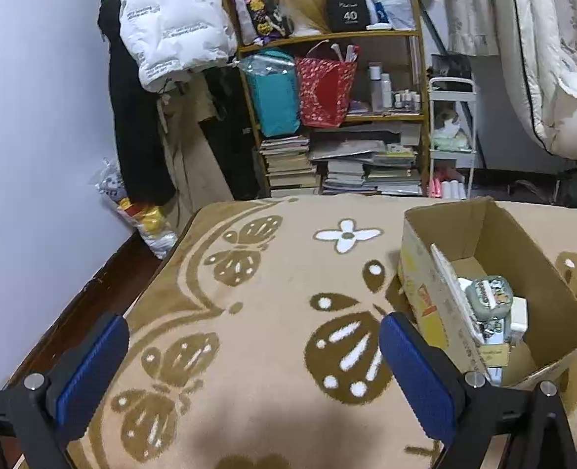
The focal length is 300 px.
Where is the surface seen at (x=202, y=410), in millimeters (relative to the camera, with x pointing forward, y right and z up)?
(295, -92, -202)

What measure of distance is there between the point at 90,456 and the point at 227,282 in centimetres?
33.9

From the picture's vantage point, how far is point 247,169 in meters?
1.313

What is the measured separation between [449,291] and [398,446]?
0.162 metres

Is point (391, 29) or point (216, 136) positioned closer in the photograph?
point (391, 29)

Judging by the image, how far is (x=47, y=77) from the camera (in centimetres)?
76.3

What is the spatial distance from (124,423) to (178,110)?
3.387 feet

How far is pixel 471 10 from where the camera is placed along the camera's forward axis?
2.696 ft

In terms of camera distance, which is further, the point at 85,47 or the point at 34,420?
the point at 85,47

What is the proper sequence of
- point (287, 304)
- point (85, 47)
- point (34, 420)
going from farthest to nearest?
point (85, 47), point (287, 304), point (34, 420)

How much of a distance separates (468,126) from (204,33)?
123.3 centimetres

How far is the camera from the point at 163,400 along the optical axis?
1.032ft

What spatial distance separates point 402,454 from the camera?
0.749 feet

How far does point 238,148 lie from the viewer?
1.289 m

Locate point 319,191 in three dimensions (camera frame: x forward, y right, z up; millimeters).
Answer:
(1281, 132, 181)

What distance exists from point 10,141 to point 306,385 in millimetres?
1134

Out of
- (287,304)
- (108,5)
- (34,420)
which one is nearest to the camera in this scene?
(34,420)

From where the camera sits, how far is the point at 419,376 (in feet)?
0.262

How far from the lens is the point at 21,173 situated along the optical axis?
28.99 inches

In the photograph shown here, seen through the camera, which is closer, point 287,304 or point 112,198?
point 287,304

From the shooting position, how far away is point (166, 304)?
1.502 ft

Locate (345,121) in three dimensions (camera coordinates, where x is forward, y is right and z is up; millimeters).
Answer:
(1111, 226, 433)

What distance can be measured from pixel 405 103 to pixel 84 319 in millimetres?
1584
